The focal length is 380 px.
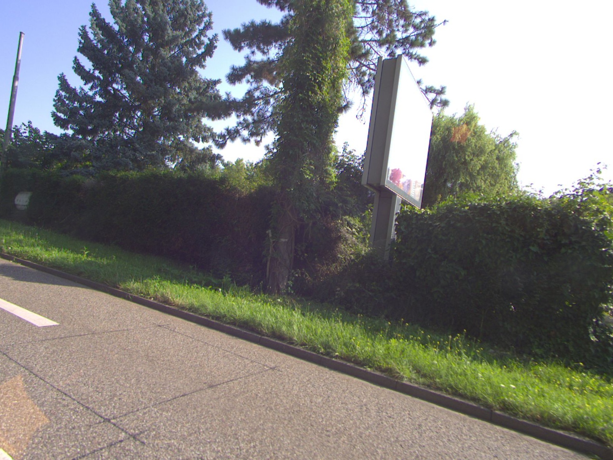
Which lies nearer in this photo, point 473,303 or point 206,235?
point 473,303

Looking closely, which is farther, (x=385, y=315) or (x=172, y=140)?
(x=172, y=140)

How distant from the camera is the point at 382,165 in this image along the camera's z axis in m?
8.41

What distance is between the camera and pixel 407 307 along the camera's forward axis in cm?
741

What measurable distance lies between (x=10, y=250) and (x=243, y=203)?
6.09 metres

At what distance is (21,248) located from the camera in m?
9.74

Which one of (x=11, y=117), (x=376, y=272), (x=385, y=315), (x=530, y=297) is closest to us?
(x=530, y=297)

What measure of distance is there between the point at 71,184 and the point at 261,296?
11.7 metres

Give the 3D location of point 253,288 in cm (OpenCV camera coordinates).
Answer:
(-123, 131, 876)

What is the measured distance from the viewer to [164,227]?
11.8m

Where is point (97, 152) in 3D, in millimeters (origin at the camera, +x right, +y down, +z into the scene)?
(-9198, -3278, 16359)

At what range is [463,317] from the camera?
6.87 meters

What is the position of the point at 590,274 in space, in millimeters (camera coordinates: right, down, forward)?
(4418, 675, 6053)

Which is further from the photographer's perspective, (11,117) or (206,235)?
(11,117)

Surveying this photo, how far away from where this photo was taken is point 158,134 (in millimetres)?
17552

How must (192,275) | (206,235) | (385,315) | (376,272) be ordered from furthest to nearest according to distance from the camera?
(206,235)
(192,275)
(376,272)
(385,315)

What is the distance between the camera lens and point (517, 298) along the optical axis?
6.71 metres

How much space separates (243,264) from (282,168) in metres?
2.58

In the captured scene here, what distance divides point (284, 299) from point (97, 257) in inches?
232

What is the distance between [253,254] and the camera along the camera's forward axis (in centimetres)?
969

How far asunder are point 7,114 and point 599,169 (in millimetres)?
24172

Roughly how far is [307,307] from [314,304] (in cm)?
33

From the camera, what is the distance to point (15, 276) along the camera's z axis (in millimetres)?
7266
